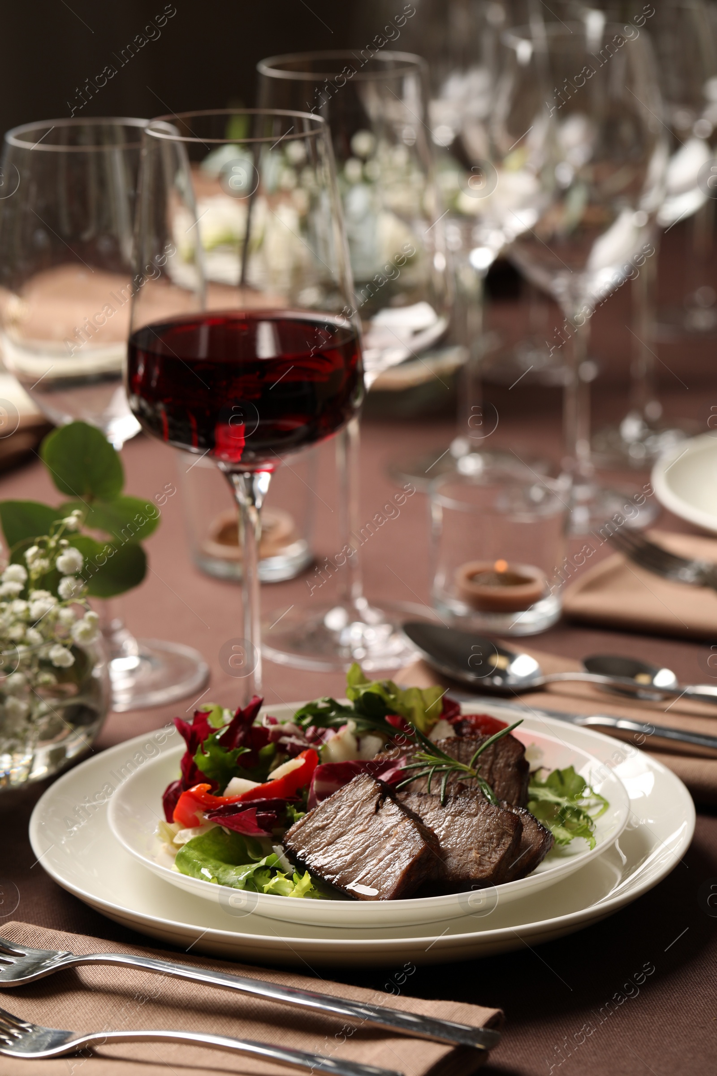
depth of the glass of red wine seen at <243, 307>
Use centimeters. Answer in JSON.
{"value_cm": 71.1}

What distance separates the candle holder seen at <497, 550> from the mixed salad greens seen at <316, 765>, in centimeters? Answer in JSON.
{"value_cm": 24.3}

How far would I have to move to get from the glass of red wine seen at <243, 307> to the spot at <330, 232> in a straight line, in centimeters? Answer in JSON.
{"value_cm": 4.5}

Can you tell me which is farther away, the mixed salad greens seen at <316, 765> or the candle holder seen at <497, 550>? Answer in JSON.
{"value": "candle holder"}

How much is the distance from the spot at <282, 194> to the spot at <516, 787>, in centimeters? Answer in JSON.
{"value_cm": 24.7}

Does the spot at <330, 232> lie beyond 100cm of the camera? Answer in JSON.
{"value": false}

